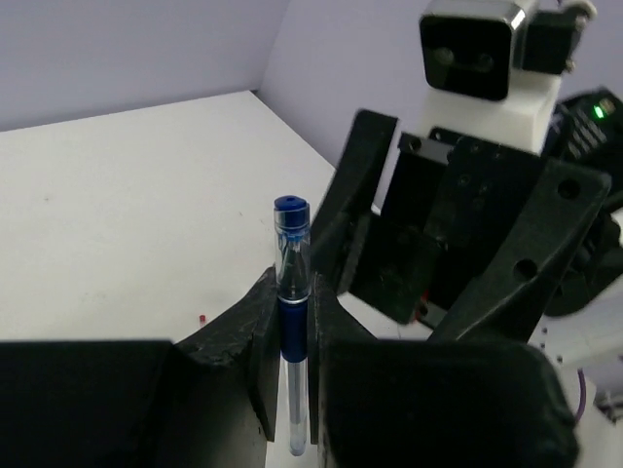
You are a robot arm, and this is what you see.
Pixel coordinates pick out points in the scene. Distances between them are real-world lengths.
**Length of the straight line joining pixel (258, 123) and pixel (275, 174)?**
About 16.0 cm

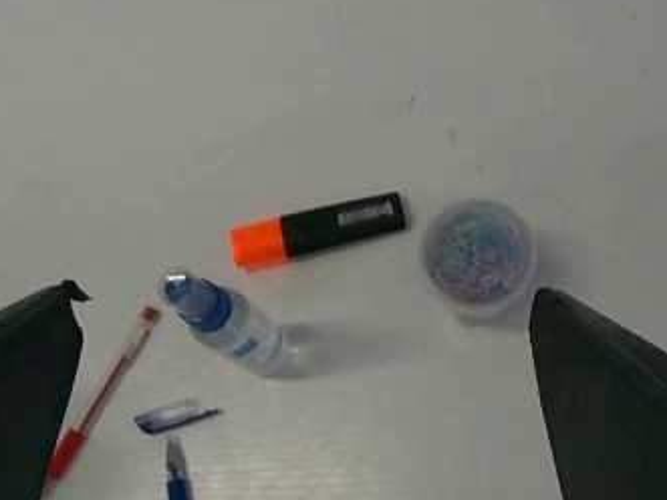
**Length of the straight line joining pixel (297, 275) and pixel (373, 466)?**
About 12.0 cm

